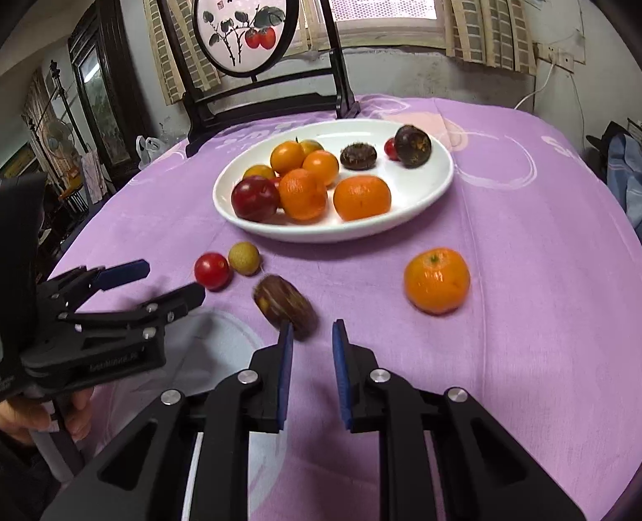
Query: Out of the point at column 219, row 171 and the point at column 215, row 106, which one is the farther away?
Result: The point at column 215, row 106
Query: Depth to the point at column 211, row 296, please.
Result: 19.2 cm
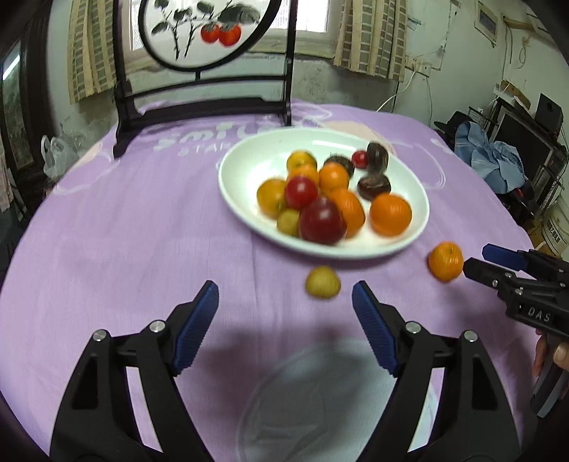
Query: Out of the point at column 415, row 96 and the point at column 339, row 157, which one is the farther away?
Result: The point at column 415, row 96
Query: Depth to the point at column 150, row 124, please.
Result: 35.6 cm
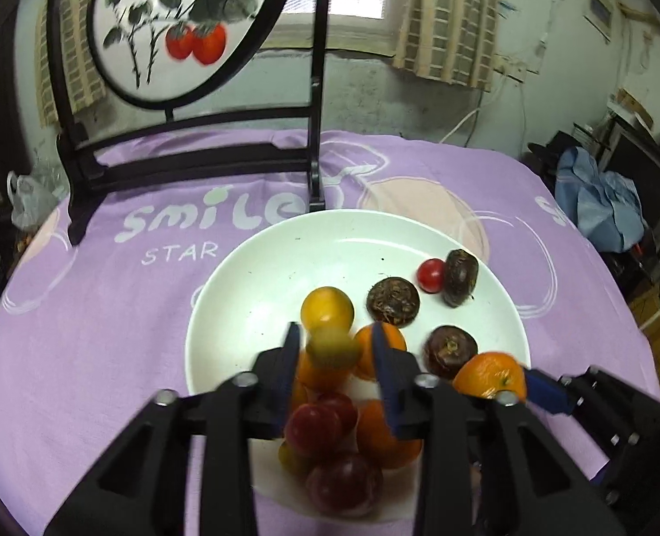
Query: Out of the point at column 396, row 119 and the point at column 389, row 486, which one is the farther away?
Result: The point at column 396, row 119
Query: Depth to the point at column 457, row 360, please.
Result: 16.8 cm
